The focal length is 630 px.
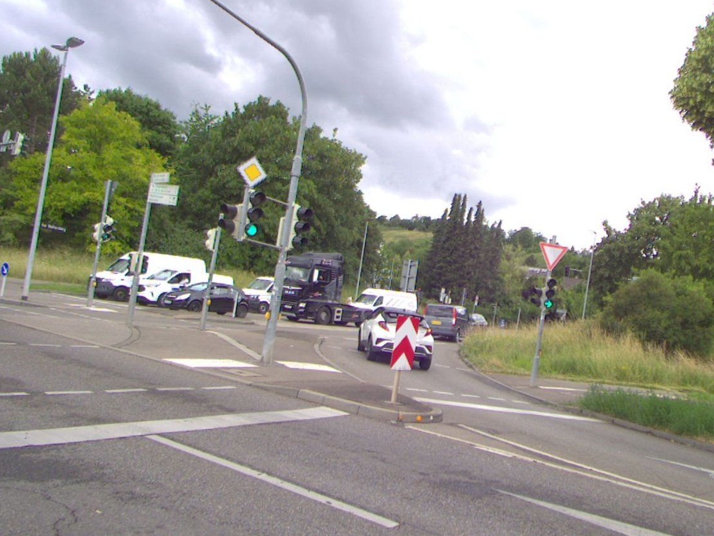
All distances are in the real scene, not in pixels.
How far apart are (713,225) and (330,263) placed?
67.7 ft

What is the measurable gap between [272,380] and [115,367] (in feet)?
7.64

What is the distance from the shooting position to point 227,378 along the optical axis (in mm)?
10307

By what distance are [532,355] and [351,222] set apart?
45525 mm

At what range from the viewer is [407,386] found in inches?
506

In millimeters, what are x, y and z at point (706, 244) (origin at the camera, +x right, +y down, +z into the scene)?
(18622, -1293, 31642)

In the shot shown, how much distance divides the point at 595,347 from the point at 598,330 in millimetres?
2762

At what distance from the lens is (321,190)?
210ft

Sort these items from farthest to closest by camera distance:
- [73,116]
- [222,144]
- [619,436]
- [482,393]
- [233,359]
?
[222,144] → [73,116] → [482,393] → [233,359] → [619,436]

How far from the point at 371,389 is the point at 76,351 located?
16.8 feet

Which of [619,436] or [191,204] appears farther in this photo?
[191,204]

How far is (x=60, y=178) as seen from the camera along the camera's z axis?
5179 centimetres

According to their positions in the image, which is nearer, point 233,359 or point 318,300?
point 233,359

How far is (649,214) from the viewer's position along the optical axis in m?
43.1

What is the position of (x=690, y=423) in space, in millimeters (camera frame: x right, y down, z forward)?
(6164, 2760, 10859)

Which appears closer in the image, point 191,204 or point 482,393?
point 482,393

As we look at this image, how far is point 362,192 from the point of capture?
6383 cm

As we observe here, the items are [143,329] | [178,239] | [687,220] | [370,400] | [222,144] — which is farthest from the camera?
[222,144]

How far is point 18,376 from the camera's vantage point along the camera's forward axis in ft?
27.8

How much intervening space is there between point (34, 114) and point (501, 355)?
151 ft

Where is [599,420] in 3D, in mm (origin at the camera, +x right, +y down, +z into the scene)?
(5028, 3043, 12428)

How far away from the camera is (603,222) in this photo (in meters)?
43.1

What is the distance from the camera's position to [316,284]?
33.5m
